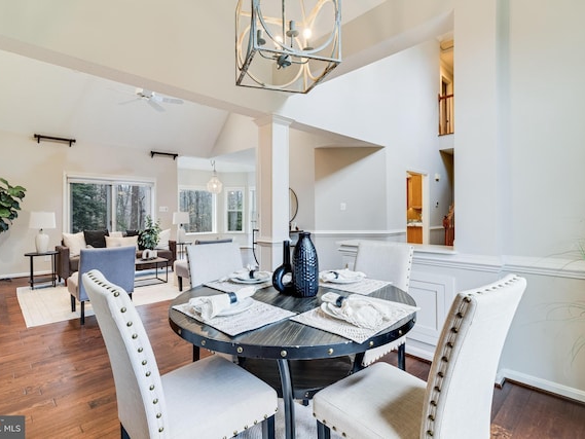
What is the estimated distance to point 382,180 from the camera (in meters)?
5.56

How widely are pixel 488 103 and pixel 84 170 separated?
7110mm

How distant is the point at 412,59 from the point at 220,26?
4.69 meters

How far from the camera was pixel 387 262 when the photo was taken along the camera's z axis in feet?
7.24

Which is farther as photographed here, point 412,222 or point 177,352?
point 412,222

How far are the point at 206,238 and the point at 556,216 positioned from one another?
9260mm

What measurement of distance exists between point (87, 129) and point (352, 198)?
5432 millimetres

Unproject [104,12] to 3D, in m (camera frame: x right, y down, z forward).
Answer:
(-1.37, -1.51, 2.26)

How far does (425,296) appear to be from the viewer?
8.37ft

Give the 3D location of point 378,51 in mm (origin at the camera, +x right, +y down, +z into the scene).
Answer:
(799, -1555, 2959)

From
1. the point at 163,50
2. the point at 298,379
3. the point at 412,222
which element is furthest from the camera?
the point at 412,222

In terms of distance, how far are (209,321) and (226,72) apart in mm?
2523

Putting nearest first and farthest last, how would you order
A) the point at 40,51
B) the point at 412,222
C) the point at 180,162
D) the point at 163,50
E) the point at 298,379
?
the point at 298,379 → the point at 40,51 → the point at 163,50 → the point at 412,222 → the point at 180,162

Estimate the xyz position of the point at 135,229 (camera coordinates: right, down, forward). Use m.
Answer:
(-3.67, 0.24, 7.24)

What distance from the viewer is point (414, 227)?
7279mm

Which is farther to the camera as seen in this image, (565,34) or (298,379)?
(565,34)

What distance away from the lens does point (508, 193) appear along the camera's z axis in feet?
7.53

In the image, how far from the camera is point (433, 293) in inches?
98.7

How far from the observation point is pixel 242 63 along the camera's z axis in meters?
1.92

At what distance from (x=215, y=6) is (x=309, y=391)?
10.4 feet

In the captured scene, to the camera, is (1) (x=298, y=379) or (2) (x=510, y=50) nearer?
(1) (x=298, y=379)

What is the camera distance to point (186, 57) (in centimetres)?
271

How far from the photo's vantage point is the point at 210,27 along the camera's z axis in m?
2.87
